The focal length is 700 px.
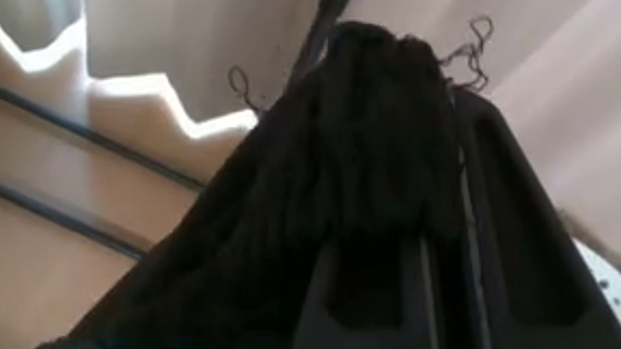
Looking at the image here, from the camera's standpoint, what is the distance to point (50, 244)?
1.253m

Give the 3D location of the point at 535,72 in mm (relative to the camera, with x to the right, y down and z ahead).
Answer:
(298, -134, 888)

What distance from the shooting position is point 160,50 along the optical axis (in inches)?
50.87

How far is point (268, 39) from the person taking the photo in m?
1.156

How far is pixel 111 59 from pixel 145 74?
0.272 ft

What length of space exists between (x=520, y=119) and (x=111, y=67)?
757 mm

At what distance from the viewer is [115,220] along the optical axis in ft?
4.247

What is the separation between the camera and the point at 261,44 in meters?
1.168

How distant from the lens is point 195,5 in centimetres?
109.0

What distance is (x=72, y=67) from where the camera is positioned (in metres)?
1.389

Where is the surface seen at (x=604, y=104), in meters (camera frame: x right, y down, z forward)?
(0.395, -0.093, 0.894)

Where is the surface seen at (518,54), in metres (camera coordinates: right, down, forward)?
(0.269, -0.153, 0.867)

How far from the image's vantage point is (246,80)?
126.2 cm

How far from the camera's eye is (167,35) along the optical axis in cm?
125.0
